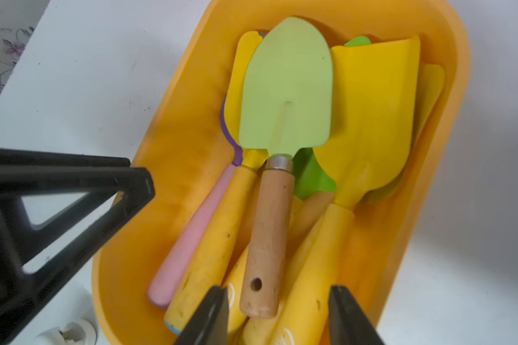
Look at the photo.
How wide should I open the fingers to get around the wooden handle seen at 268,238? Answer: The estimated width of the wooden handle seen at 268,238 is 2.1cm.
